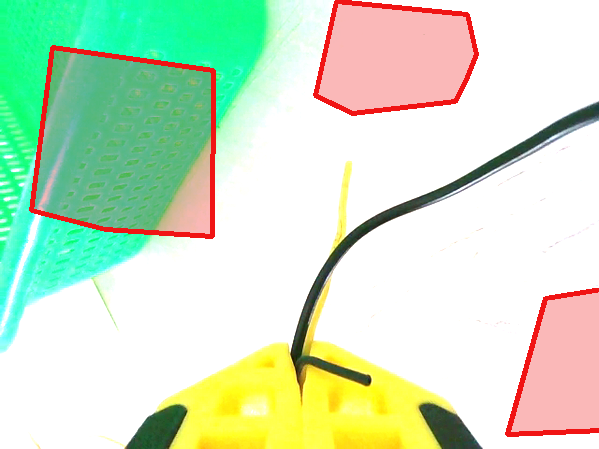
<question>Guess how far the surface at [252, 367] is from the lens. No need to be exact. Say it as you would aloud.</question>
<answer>Three inches</answer>
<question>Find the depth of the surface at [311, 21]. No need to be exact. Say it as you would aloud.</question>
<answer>Six inches</answer>
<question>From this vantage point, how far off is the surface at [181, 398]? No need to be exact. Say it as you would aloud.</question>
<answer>Three inches</answer>
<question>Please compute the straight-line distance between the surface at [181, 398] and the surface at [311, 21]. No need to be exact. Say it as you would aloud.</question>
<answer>Six inches</answer>
